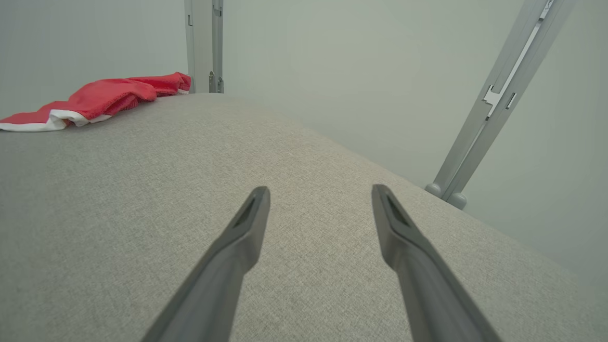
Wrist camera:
Is the spot at pixel [361, 296] nearer to the camera than the spot at pixel [275, 185], or the other way round?
A) the spot at pixel [361, 296]
B) the spot at pixel [275, 185]
=> A
I'd like the distance from the camera to the spot at pixel [593, 274].
A) 15 cm
B) 50 cm
C) 27 cm
=> B
does the spot at pixel [199, 230] sit closer to the lens than the spot at pixel [151, 340] does
A) No
B) Yes
=> A
Work out how much farther the spot at pixel [243, 30] lies from the camera than the spot at pixel [521, 158] does.
A) 11 cm
B) 21 cm
C) 41 cm
=> C
